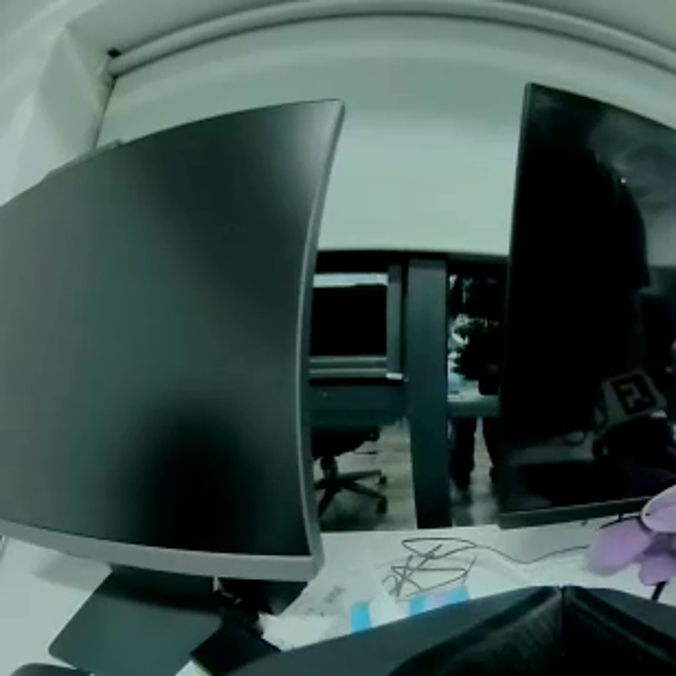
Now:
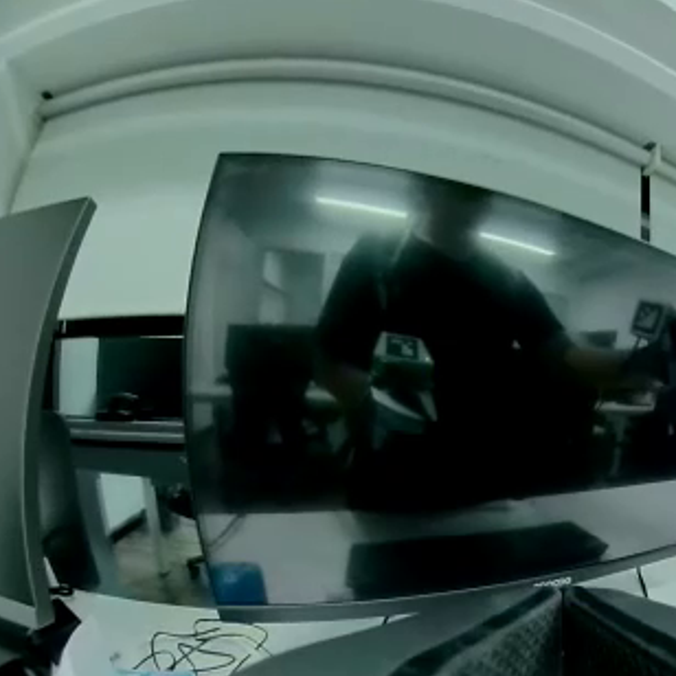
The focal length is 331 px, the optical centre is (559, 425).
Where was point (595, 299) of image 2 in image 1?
out of view
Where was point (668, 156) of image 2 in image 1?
out of view
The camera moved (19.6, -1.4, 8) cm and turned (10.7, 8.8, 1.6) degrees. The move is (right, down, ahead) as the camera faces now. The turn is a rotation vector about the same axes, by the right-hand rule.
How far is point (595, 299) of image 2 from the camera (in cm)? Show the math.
Match in image 1: out of view, so can't triangulate
Estimated depth ≈ 31.1 cm
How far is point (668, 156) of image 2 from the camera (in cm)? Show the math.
Match in image 1: out of view, so can't triangulate
Estimated depth ≈ 82.2 cm
